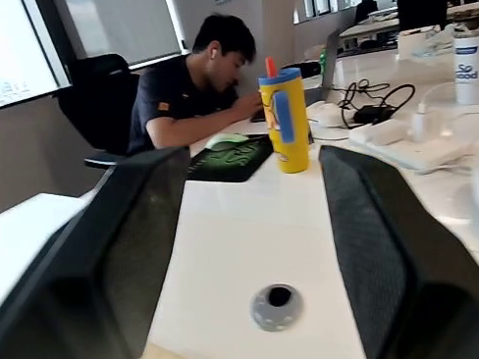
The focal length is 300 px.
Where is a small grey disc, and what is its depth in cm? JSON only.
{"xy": [275, 307], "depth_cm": 33.1}
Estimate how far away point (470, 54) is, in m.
0.69
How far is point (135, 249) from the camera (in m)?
0.07
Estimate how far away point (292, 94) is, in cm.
55.3
